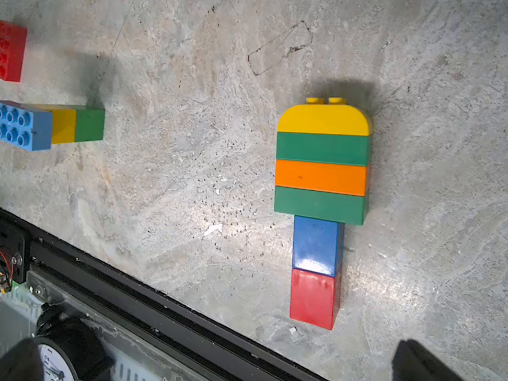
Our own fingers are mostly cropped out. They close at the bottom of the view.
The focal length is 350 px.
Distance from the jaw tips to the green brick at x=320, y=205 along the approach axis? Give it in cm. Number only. 15.2
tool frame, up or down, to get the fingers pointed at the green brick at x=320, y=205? down
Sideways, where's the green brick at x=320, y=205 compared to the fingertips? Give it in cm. right: 7.6
